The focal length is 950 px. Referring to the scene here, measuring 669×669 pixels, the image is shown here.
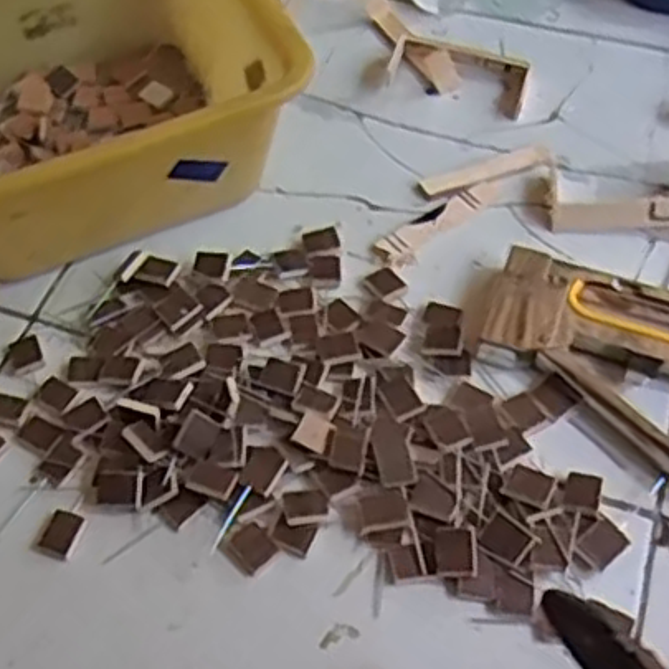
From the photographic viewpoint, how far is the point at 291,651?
0.49 meters

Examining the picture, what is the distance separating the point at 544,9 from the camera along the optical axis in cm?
78.2

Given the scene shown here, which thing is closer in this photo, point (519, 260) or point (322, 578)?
point (322, 578)

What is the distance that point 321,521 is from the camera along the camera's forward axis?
0.53 meters

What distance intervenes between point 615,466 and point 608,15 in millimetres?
406

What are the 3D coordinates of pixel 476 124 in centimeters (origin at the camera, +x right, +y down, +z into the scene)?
(10.6, -15.7, 71.1)

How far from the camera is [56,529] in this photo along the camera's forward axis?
0.53 m

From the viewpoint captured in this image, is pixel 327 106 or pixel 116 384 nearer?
pixel 116 384

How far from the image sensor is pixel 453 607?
19.91 inches

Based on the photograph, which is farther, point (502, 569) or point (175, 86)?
point (175, 86)

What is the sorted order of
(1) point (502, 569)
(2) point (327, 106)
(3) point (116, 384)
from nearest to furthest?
1. (1) point (502, 569)
2. (3) point (116, 384)
3. (2) point (327, 106)

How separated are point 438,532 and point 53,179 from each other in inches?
11.69

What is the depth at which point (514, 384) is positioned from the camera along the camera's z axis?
0.59 meters

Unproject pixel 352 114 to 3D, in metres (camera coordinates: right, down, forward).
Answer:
(0.014, -0.168, 0.721)

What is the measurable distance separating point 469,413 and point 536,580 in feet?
0.33

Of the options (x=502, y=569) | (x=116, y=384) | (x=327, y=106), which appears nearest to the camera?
(x=502, y=569)

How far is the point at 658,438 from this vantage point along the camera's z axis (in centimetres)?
54.3

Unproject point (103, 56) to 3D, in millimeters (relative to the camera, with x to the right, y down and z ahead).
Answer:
(-190, -228, 762)

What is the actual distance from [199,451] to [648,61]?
0.47m

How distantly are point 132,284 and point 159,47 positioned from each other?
0.784 feet

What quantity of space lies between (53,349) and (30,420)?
53 mm

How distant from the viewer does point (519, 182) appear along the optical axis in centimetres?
67.6

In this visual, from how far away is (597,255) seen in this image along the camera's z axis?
2.164 feet
